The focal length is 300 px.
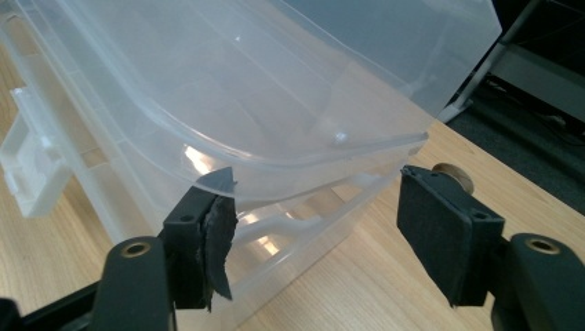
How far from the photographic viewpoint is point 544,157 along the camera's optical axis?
1437 mm

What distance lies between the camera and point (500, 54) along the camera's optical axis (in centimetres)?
131.7

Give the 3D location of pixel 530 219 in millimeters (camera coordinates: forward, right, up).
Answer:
(321, 257, -59)

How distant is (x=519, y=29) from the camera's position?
125.4 centimetres

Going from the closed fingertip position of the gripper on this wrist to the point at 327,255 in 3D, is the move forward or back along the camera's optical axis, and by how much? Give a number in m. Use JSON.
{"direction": "forward", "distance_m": 0.146}

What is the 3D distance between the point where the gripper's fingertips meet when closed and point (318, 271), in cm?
15.9

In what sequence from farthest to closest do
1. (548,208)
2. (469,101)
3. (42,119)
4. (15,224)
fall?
(469,101) → (548,208) → (15,224) → (42,119)

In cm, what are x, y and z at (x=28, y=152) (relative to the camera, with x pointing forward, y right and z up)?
(20.5, -18.2, 0.9)

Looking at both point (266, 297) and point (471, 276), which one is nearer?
point (471, 276)

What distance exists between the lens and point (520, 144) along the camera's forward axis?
58.17 inches

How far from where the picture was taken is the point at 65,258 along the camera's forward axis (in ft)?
0.736

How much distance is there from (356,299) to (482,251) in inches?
7.55

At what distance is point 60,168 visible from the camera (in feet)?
0.574

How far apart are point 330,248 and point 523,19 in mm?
1490

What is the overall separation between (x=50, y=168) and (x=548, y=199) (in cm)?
47.2

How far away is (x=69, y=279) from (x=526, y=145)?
1.834 metres

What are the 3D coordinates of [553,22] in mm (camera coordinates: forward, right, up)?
(1306, 1145, 624)

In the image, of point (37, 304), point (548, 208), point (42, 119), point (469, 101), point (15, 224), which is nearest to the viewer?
point (42, 119)

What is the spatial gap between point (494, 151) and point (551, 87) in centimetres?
33.2

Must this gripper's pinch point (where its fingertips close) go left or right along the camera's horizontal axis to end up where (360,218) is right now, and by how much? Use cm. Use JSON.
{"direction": "right", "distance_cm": 5.6}

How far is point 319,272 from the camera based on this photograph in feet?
0.814

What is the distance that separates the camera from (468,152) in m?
0.376

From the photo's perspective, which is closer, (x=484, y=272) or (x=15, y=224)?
(x=484, y=272)

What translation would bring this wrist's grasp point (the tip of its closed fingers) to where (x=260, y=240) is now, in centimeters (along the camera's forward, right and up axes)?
(14.2, -3.6, -5.7)

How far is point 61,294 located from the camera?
0.685 feet

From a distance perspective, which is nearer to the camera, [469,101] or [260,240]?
[260,240]
